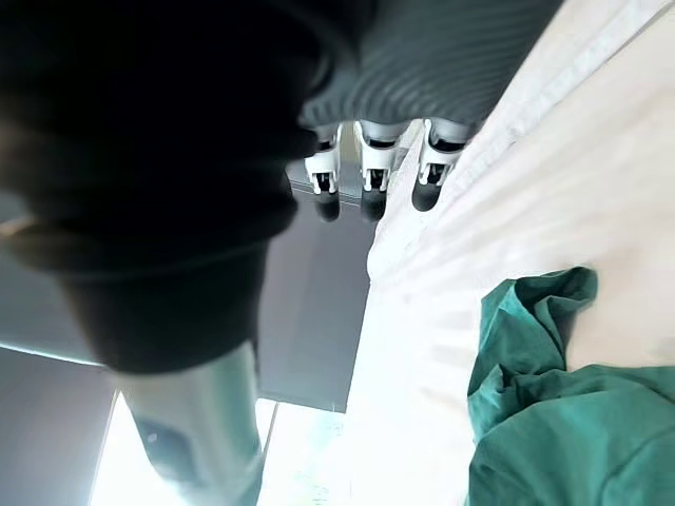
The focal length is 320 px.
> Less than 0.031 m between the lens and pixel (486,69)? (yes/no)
no
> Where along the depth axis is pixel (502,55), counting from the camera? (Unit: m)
0.069 m
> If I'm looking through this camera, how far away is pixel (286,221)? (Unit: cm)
6.8 cm
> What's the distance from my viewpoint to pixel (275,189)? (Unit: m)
0.063 m
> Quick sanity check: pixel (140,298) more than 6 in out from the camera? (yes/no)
no
